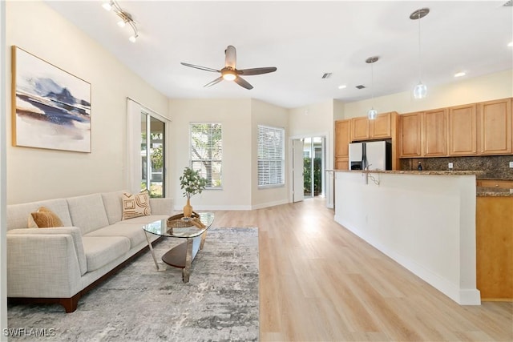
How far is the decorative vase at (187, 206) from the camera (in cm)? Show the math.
Opposite edges: (187, 196), (187, 217)
Real size ≈ 27.1 cm
Apparent size = 217 - 196 = 21 px
Focal length ≈ 210 px
Distance from the camera = focal length · real size / apparent size = 210 · 27.1 / 21 = 271.0 cm
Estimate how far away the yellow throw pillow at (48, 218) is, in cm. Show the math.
Opposite edges: (28, 224), (63, 224)
Real size ≈ 31.8 cm
Apparent size = 63 - 28 = 35 px
Distance from the camera = focal length · real size / apparent size = 210 · 31.8 / 35 = 190.8 cm
